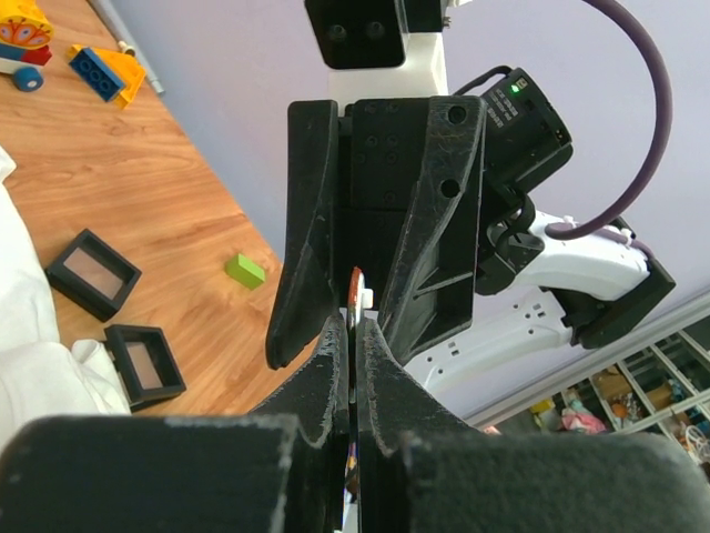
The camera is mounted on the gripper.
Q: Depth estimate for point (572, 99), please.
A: It's roughly 73.0 cm from the lens.
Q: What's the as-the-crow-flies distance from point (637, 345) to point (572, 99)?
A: They're about 41.3 cm apart.
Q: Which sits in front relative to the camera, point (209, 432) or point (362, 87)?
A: point (209, 432)
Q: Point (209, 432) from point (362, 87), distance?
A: Looks like 22.4 cm.
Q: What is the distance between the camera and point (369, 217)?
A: The camera is 22.8 cm from point (369, 217).
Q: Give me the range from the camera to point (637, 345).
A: Roughly 78.4 cm from the viewpoint.
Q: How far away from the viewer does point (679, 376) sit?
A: Depth: 459.7 cm.
